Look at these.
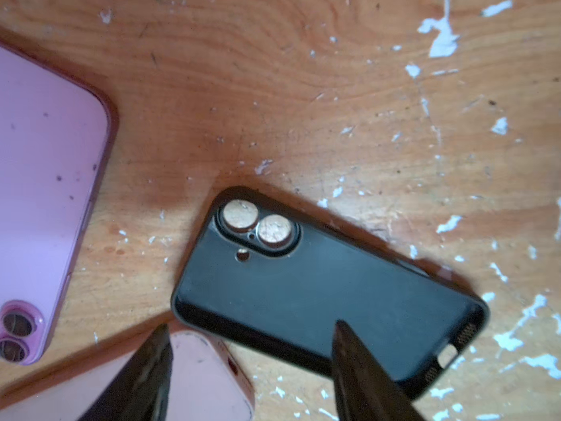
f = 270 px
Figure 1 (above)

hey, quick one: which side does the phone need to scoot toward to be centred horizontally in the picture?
Right
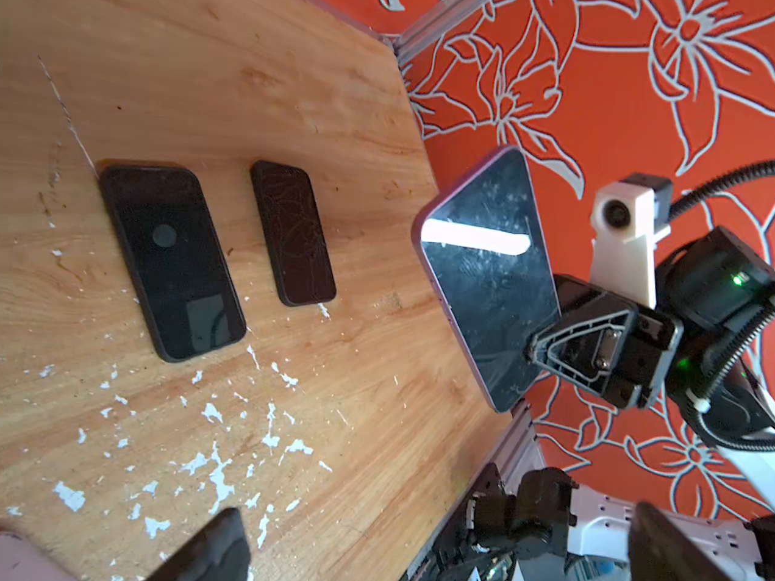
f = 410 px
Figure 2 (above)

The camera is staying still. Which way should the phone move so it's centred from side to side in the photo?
Right
